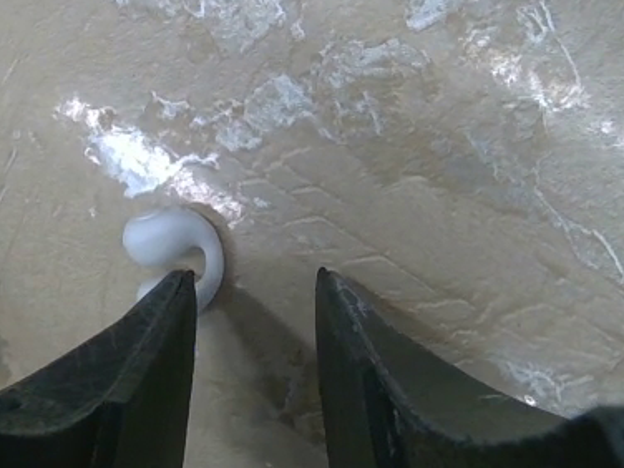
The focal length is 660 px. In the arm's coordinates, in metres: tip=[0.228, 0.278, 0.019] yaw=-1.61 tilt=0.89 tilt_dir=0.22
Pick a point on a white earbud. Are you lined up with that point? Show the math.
White earbud: pixel (163, 236)
Spot straight below the gripper: (263, 279)
Error right in the image ≈ -0.025 m
Error up in the image ≈ 0.010 m
Image right, in the arm's axes = (cos(yaw), sin(yaw)) = (cos(-1.61), sin(-1.61)) = (-0.039, -0.999)
Image up, in the arm's axes = (-sin(yaw), cos(yaw)) = (0.999, -0.039)
Move = error right * image right + error up * image up = -0.025 * (-0.039, -0.999) + 0.010 * (0.999, -0.039) = (0.011, 0.025) m
Goal = tip + move = (0.228, 0.278) + (0.011, 0.025) = (0.239, 0.303) m
Distance to move = sqrt(0.011^2 + 0.025^2) = 0.027 m
Lined up (within 0.02 m)? 0.027 >= 0.02, so no
